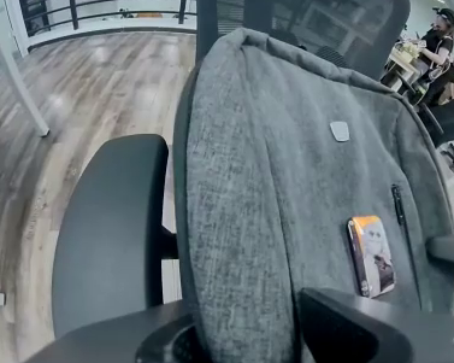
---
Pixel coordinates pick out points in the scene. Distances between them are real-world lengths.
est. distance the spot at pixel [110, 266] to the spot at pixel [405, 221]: 25.0 cm
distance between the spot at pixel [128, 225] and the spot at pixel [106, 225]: 1.7 cm
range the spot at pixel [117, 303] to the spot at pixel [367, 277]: 17.7 cm
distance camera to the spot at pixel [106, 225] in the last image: 13.1 cm
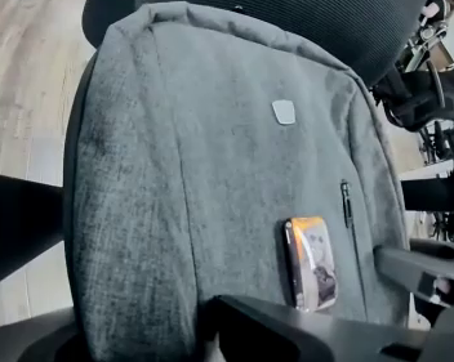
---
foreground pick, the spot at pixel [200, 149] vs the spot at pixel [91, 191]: The spot at pixel [91, 191]
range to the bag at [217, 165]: 12.4 cm
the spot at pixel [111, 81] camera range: 8.6 cm
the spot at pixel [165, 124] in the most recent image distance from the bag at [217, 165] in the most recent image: 4.1 cm
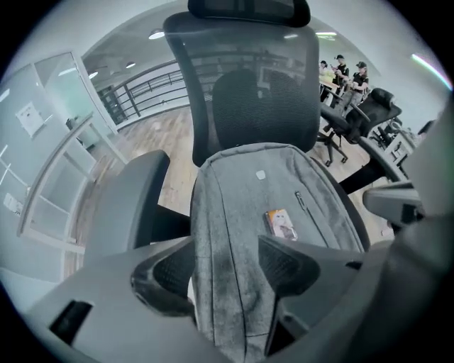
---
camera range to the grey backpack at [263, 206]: 21.1 cm
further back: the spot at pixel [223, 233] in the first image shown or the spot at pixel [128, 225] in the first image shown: The spot at pixel [128, 225] in the first image shown
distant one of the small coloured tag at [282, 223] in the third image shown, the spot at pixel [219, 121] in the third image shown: The spot at pixel [219, 121] in the third image shown
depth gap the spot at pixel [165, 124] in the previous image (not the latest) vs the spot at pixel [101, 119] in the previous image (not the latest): 3.1 cm
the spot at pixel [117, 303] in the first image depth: 10.3 cm
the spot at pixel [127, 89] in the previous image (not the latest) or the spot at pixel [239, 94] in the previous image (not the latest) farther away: The spot at pixel [239, 94] in the previous image (not the latest)
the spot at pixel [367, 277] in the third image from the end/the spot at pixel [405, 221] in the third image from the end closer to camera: The spot at pixel [367, 277] in the third image from the end
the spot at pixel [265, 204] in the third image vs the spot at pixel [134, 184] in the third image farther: The spot at pixel [265, 204] in the third image
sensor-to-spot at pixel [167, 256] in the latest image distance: 6.1 cm
